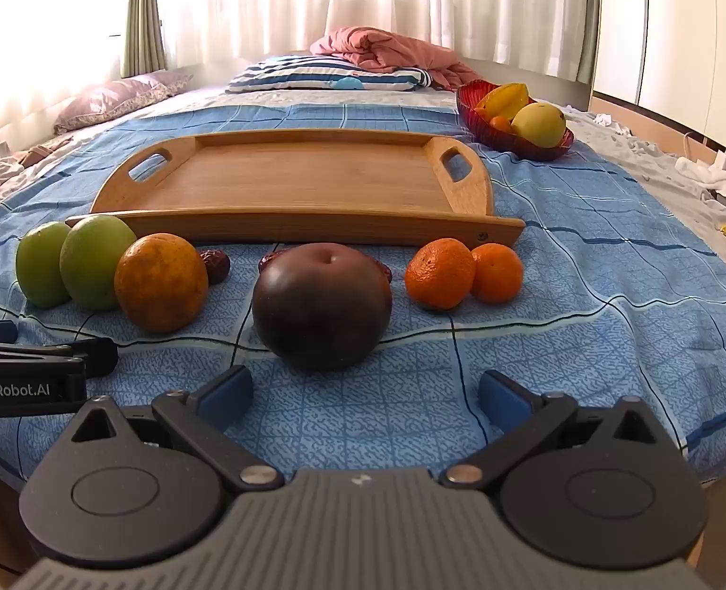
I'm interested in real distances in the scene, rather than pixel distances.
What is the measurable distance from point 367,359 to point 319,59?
1282 mm

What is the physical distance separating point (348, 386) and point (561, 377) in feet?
0.340

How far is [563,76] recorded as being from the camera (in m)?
1.381

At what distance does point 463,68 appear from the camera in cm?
132.1

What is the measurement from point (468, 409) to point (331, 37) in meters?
1.409

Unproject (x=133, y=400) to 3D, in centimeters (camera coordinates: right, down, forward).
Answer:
(-10.6, 4.9, 13.3)

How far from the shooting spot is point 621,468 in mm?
48

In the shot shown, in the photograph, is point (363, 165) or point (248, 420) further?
point (363, 165)

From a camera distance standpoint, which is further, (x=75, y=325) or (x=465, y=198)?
(x=465, y=198)

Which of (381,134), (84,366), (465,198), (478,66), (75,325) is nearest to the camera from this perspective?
(84,366)

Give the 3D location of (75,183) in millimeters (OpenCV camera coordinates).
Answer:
(-427, -162, 375)

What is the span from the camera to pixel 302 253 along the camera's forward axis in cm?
16.2

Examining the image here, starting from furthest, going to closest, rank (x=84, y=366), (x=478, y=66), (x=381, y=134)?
1. (x=478, y=66)
2. (x=381, y=134)
3. (x=84, y=366)

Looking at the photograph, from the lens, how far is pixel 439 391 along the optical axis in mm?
149

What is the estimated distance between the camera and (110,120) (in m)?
0.964

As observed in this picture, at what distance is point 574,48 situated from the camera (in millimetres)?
1268

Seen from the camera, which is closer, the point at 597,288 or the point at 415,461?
the point at 415,461

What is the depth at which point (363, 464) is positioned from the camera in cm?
11.9

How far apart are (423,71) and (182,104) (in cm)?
84.9

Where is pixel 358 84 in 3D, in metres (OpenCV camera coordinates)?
(-0.014, -0.693, 1.018)

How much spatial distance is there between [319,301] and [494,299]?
4.01 inches

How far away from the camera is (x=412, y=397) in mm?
146

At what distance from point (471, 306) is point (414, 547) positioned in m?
0.162
